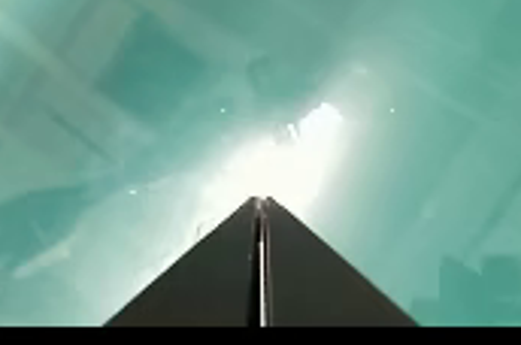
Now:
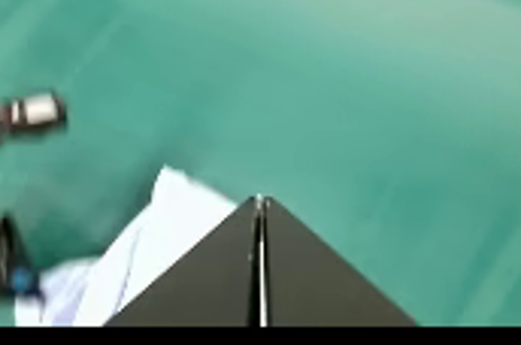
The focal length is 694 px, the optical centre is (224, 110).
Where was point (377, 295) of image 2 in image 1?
on the gripper
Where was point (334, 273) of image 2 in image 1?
on the gripper
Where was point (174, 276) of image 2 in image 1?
on the gripper
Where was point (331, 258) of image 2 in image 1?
on the gripper
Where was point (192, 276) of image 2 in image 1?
on the gripper
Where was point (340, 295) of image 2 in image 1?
on the gripper
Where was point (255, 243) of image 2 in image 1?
on the gripper
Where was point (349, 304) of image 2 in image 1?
on the gripper
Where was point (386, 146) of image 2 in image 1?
out of view
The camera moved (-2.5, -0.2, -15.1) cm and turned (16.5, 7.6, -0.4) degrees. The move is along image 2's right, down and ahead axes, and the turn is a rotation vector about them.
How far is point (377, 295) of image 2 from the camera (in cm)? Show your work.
Same point in image 1: it moves with the camera, so can't triangulate
Depth: about 11.0 cm
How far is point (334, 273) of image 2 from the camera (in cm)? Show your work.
Same point in image 1: it moves with the camera, so can't triangulate
Depth: about 12.2 cm
